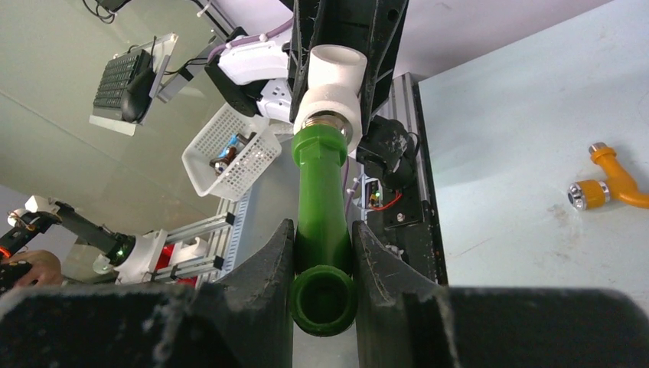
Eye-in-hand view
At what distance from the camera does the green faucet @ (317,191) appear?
13.4 cm
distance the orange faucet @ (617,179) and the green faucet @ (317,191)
47.0 cm
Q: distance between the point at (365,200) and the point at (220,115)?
63.1 cm
